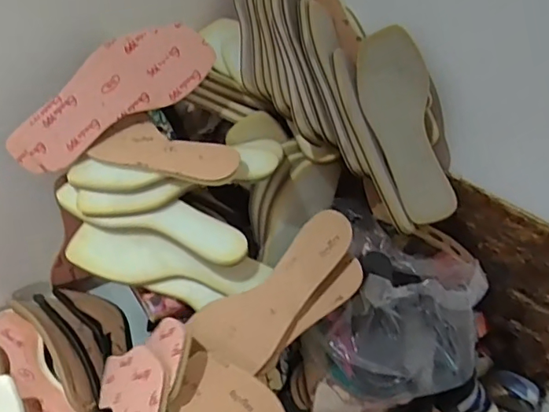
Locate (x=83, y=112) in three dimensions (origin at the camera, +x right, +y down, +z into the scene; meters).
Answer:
(-0.222, -0.109, 0.591)

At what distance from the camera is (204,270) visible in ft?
1.891

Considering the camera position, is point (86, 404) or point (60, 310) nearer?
point (86, 404)

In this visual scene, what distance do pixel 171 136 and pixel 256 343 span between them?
0.290 metres

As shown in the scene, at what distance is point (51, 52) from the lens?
2.363 ft

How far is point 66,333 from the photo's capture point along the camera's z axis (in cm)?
67.1

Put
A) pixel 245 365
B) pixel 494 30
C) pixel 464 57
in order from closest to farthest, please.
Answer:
pixel 245 365, pixel 494 30, pixel 464 57

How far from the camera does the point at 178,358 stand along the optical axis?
45.2 cm

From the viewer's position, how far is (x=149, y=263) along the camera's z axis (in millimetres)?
576

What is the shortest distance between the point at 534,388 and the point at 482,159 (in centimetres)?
31.5

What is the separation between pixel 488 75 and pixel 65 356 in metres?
0.628

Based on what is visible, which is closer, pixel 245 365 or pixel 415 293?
pixel 245 365

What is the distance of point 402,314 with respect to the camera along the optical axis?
1.929ft

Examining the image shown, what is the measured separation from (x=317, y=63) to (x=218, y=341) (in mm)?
329

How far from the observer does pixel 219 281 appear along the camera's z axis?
0.576 meters

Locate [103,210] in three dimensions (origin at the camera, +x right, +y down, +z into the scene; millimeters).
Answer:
(-195, 5, 578)

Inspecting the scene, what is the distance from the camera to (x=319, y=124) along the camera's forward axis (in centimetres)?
57.1

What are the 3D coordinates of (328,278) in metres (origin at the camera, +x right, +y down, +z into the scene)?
(0.055, 0.075, 0.521)

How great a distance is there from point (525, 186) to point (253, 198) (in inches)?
13.09

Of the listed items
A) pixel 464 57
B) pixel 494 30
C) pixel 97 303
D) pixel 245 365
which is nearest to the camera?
pixel 245 365

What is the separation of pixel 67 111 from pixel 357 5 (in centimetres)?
44.5

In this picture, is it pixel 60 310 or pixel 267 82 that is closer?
pixel 267 82

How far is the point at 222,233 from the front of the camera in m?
0.570
